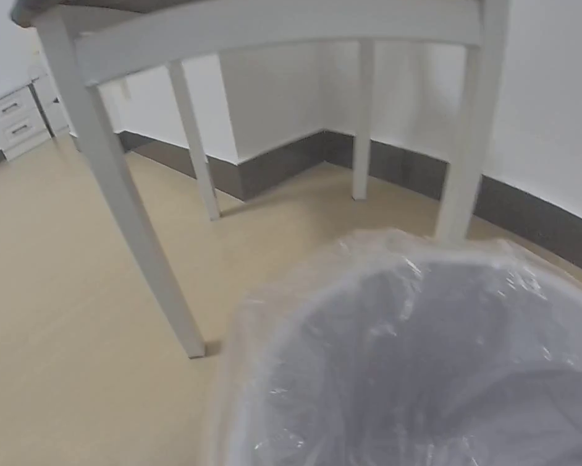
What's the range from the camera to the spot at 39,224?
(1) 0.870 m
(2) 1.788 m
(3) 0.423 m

1

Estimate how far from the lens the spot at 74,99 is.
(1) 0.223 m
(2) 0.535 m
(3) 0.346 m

1

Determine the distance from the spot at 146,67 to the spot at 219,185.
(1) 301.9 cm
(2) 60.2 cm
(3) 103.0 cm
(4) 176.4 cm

2

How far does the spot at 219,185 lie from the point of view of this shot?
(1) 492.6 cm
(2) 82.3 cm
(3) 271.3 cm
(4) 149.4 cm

2

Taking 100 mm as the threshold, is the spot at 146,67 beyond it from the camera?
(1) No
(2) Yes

2

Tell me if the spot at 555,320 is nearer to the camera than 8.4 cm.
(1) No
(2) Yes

1

